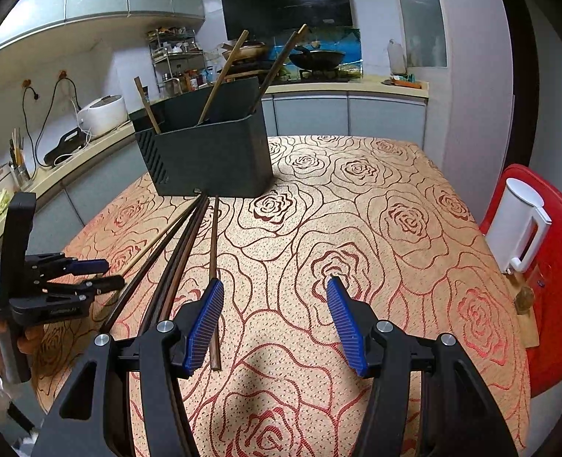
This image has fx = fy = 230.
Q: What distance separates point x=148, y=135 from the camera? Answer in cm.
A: Estimated at 29.0 cm.
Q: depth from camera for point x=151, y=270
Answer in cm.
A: Maybe 22.6 cm.
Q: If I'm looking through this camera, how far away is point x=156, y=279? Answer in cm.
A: Estimated at 21.4 cm.
